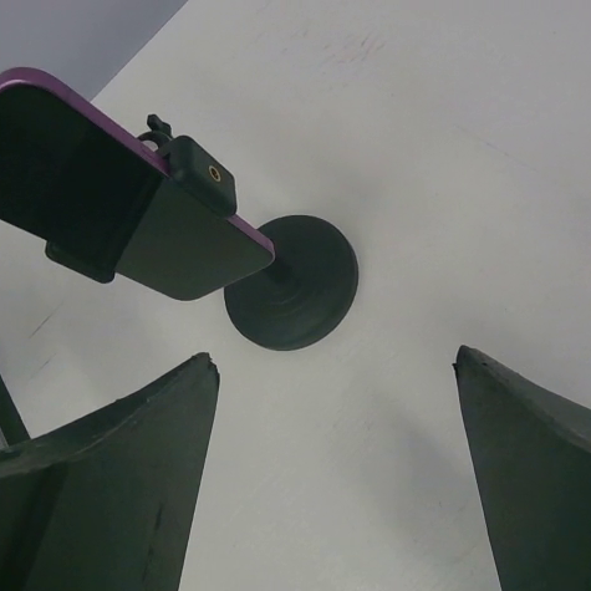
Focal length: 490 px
- how much left or right till im lined up with the round black disc
a. left by 4 centimetres b. right by 4 centimetres
- a
- Am I, at my fingertips, closer than 8 centimetres to the phone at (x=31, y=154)?
a. Yes b. No
- b
- Measured only along the gripper's pointing direction, how far away from the fingertips is the round black disc?
a. 15 centimetres b. 7 centimetres
- a
